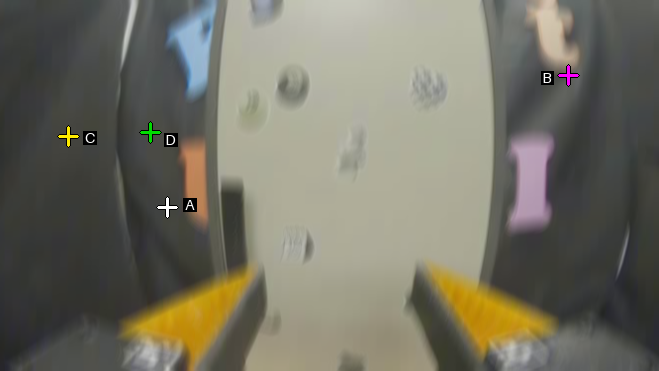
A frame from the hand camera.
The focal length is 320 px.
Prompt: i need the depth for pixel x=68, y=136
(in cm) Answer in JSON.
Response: {"value_cm": 85.1}

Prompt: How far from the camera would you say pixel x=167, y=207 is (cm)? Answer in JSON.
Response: {"value_cm": 107.1}

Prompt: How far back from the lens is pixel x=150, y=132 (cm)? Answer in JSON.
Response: {"value_cm": 104.6}

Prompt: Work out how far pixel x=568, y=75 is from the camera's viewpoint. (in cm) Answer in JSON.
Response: {"value_cm": 80.0}

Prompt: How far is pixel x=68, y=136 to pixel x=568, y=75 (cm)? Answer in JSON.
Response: {"value_cm": 172.3}

